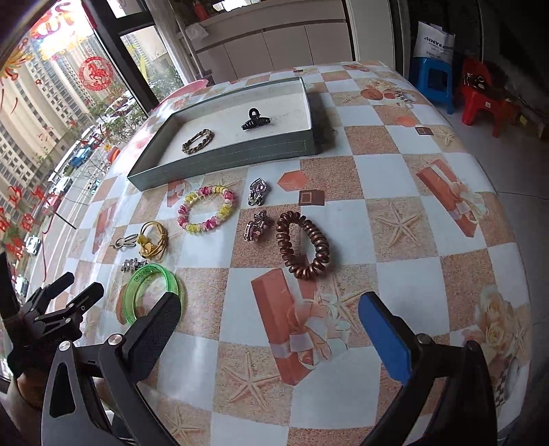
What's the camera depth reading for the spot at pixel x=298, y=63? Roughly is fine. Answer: 1.13m.
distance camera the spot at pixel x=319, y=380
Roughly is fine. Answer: 0.12m.
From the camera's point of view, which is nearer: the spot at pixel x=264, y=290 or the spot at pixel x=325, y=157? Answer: The spot at pixel x=264, y=290.
